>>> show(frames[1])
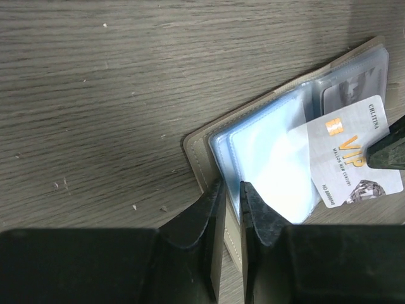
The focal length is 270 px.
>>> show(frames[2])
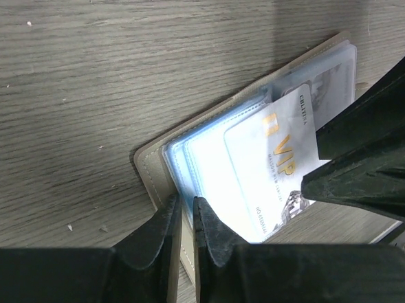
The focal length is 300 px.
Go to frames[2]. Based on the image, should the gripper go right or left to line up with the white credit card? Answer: right
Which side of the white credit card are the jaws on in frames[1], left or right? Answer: left
